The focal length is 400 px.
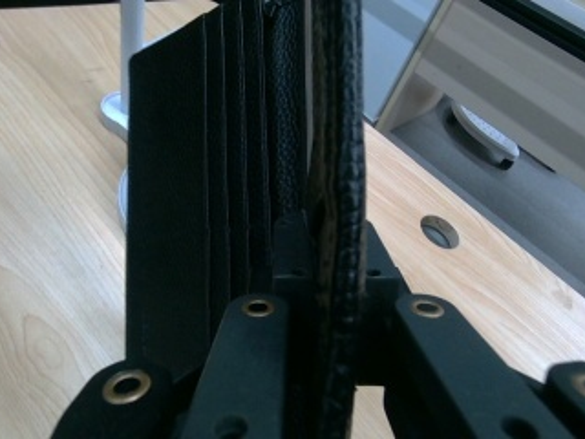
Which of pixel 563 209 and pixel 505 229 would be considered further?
pixel 563 209

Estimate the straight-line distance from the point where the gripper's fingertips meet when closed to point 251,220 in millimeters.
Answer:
34

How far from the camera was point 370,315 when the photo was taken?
7.6 centimetres

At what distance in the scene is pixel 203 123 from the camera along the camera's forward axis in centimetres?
16.0

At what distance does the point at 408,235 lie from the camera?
0.437 m

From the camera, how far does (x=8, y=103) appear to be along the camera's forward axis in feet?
1.263

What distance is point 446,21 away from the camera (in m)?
1.226

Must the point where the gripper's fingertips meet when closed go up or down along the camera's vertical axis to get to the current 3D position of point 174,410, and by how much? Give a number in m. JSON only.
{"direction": "down", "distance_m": 0.022}

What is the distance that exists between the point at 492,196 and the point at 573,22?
677 mm

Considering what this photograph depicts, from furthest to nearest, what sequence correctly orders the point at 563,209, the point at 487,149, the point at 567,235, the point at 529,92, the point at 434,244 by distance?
the point at 487,149 > the point at 563,209 > the point at 567,235 > the point at 529,92 > the point at 434,244

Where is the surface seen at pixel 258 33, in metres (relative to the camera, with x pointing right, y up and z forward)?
(-0.013, 0.070, 0.149)

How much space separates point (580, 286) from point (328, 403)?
163.2 cm

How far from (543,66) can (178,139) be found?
125.9 centimetres

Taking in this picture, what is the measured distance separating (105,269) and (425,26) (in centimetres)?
133.2

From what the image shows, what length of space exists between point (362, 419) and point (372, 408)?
1.1 cm

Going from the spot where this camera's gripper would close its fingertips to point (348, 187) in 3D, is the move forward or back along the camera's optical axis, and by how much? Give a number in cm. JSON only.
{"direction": "back", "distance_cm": 4.2}

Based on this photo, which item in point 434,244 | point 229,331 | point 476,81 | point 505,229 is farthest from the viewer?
point 505,229

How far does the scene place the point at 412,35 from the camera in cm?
134.8

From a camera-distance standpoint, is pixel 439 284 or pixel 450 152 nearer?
pixel 439 284

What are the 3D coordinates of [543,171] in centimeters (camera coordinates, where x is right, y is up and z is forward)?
(114.7, 22.1, 182.1)

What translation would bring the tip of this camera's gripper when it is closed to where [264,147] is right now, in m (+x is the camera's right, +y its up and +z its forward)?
(-0.017, 0.032, 0.027)

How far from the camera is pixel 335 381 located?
0.068 meters

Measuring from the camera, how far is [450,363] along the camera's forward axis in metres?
0.058

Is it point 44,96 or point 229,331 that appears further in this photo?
point 44,96

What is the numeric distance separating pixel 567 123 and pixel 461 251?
941 mm

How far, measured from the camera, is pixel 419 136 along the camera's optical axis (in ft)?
5.584

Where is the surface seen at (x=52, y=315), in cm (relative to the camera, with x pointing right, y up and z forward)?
(-16.7, -6.7, 27.1)
